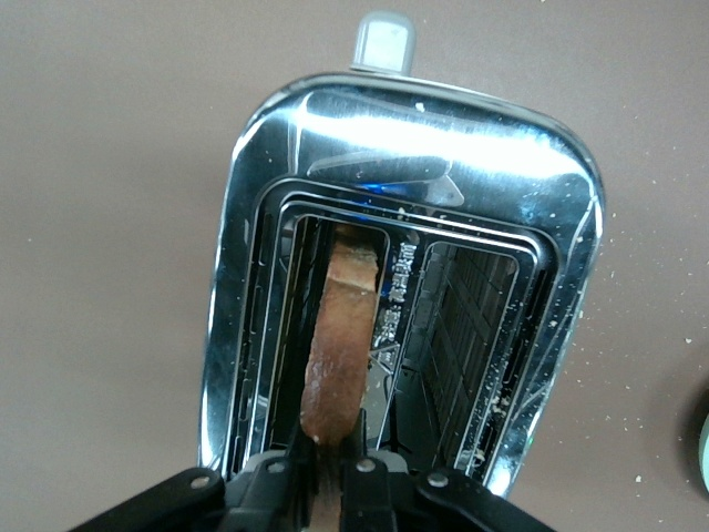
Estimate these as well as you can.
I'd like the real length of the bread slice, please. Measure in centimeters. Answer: 7.4 cm
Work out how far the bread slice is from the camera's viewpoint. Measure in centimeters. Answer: 13.9 cm
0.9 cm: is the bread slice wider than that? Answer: yep
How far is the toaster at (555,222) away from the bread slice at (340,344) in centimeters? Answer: 9.3 cm
